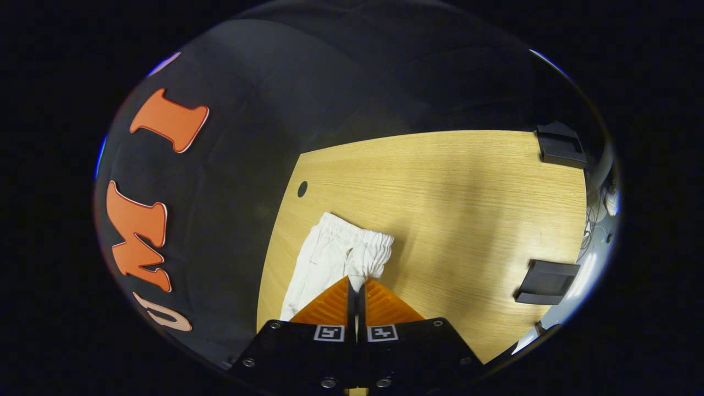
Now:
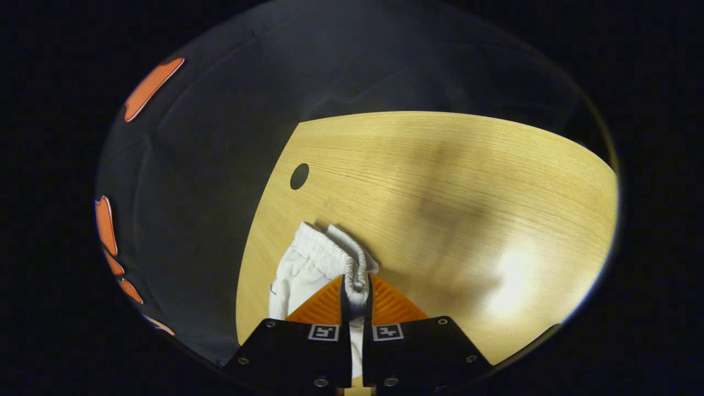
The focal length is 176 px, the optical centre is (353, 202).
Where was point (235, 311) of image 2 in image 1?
[258, 299]
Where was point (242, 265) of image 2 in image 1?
[267, 259]
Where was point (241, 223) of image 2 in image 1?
[266, 226]
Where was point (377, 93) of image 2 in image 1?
[352, 124]
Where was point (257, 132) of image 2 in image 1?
[273, 163]
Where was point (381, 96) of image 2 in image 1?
[356, 126]
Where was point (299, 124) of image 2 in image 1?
[301, 155]
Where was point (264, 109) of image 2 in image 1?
[275, 147]
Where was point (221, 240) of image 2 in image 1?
[252, 239]
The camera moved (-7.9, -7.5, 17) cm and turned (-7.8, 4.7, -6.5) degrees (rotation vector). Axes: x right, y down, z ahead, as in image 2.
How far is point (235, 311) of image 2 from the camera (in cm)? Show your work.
Match in image 1: (258, 299)
Lens distortion: too large to triangulate
Depth ≈ 37.5 cm
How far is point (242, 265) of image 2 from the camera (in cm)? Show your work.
Match in image 1: (267, 259)
Lens distortion: too large to triangulate
Depth ≈ 38.6 cm
